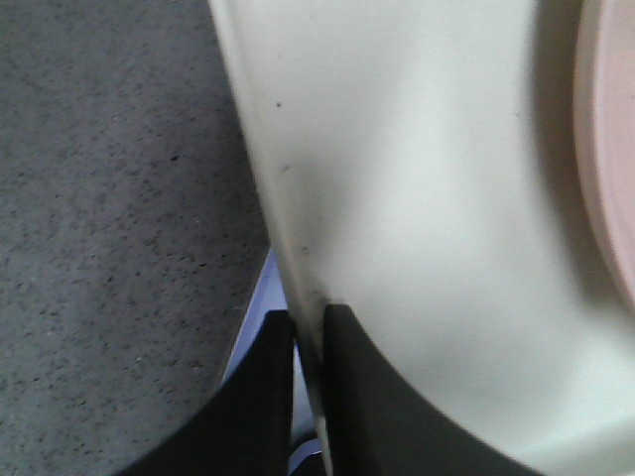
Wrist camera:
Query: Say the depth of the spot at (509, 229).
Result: Around 14.2 cm.
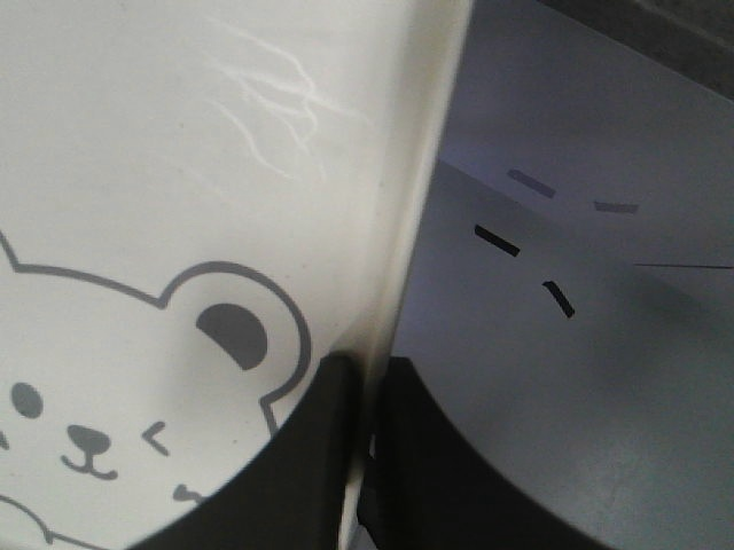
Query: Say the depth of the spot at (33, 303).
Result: Around 13.9 cm.
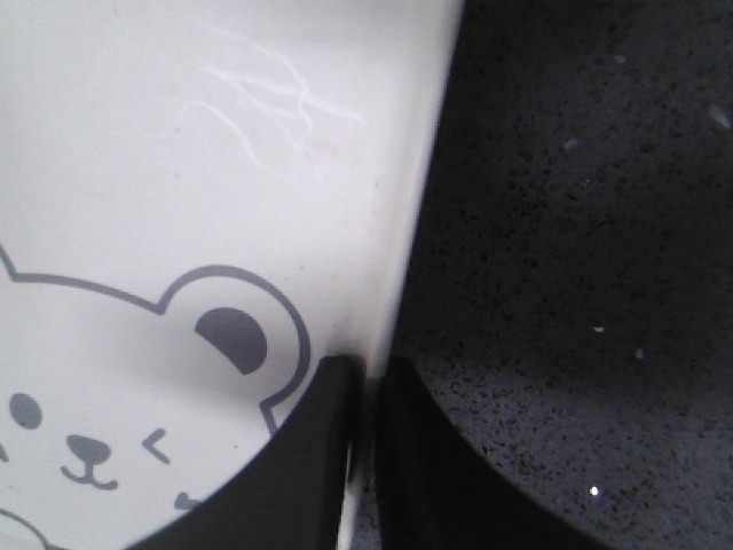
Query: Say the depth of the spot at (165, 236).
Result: Around 12.8 cm.
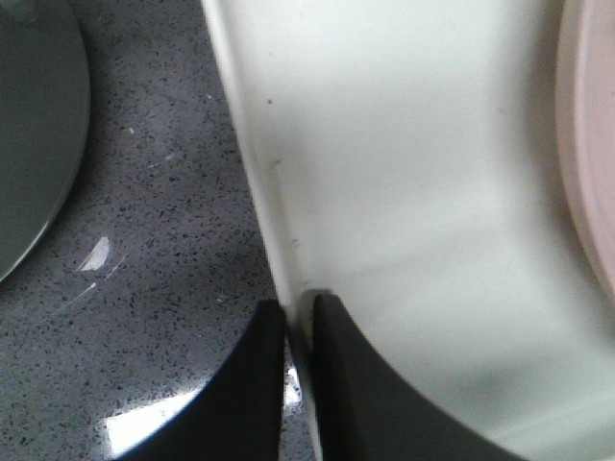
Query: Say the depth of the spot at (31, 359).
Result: Around 25.9 cm.
